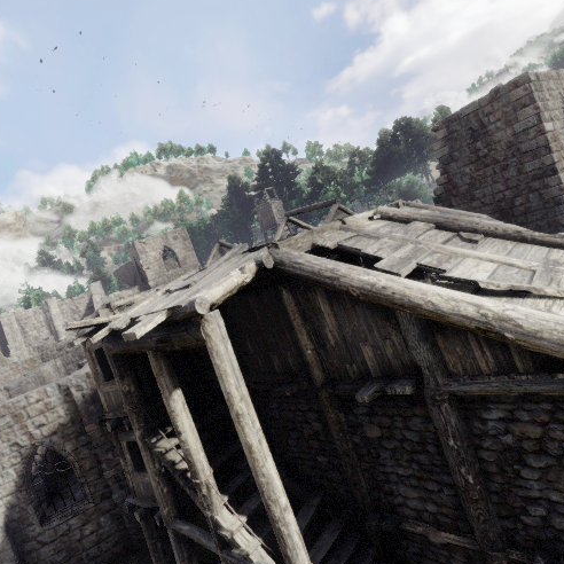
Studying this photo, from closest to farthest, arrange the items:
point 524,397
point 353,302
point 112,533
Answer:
1. point 524,397
2. point 353,302
3. point 112,533

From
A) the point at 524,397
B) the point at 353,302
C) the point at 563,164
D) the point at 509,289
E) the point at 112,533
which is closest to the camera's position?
the point at 524,397

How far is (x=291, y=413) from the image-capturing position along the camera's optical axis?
8792mm

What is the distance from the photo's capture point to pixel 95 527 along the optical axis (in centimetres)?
1412

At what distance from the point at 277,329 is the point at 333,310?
5.27ft

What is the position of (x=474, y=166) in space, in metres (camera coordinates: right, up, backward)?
(8.85, 5.34, -17.75)

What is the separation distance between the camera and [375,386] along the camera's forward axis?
6.72m

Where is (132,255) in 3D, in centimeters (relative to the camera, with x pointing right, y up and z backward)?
(-1747, 310, -4156)

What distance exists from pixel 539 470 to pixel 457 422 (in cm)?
117

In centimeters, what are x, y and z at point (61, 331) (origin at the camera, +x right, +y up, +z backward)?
(-2429, -550, -3866)

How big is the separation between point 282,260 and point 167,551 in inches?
421

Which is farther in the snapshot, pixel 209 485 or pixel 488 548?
pixel 209 485

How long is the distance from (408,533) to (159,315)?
6.55 meters

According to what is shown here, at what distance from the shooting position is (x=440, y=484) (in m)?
6.77

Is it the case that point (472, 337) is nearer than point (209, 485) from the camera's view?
Yes

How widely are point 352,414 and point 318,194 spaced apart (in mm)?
68120

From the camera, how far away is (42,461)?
1838 cm

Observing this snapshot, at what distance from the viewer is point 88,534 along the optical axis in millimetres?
14012

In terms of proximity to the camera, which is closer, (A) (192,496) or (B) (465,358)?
(B) (465,358)

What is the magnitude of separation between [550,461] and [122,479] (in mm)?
14577

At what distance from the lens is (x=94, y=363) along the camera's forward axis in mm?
10878

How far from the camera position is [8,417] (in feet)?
43.4

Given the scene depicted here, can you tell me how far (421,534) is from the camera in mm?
7188
